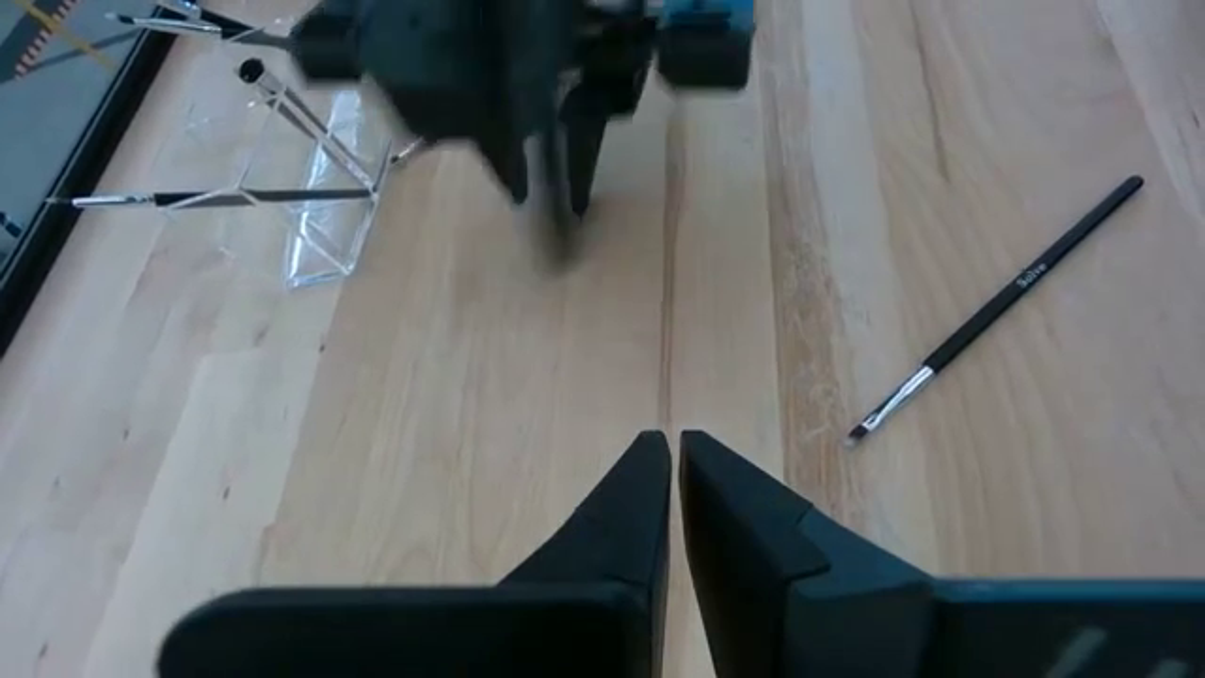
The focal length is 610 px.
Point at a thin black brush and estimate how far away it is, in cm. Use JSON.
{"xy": [996, 309], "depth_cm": 21.2}
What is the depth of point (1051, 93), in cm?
24.2
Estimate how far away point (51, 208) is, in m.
0.473
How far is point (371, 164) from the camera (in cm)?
37.9
